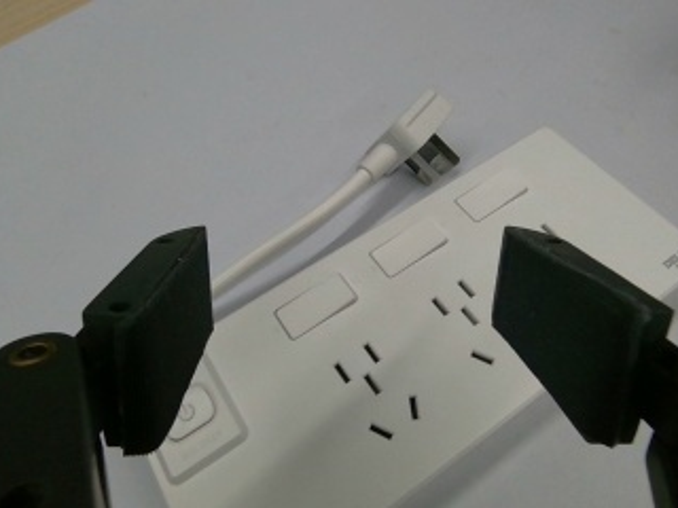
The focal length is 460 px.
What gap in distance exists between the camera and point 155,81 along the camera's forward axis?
0.272 m

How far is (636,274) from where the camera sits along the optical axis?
0.578ft

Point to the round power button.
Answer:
(189, 411)

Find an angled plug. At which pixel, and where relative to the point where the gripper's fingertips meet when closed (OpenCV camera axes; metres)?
(416, 136), offset (0.028, -0.059, 0.089)

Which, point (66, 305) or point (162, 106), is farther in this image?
point (162, 106)

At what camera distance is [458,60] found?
0.886 feet

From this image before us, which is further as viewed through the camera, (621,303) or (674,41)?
(674,41)

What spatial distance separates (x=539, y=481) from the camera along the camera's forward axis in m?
0.167

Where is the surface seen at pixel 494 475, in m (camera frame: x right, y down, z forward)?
(0.056, 0.080, 0.168)

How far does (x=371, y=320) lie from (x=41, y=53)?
28.0 cm

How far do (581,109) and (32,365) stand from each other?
0.270 m

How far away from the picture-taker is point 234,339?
0.555 feet

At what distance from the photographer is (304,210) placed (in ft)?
0.738

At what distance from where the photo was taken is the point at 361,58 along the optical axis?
275mm

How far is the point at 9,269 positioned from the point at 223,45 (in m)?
0.177

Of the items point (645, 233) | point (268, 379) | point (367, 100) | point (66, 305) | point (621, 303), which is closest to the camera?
point (621, 303)

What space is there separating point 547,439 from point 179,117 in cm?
23.9

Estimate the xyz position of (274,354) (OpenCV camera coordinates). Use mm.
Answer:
(-23, 36, 166)

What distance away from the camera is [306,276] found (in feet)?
0.595
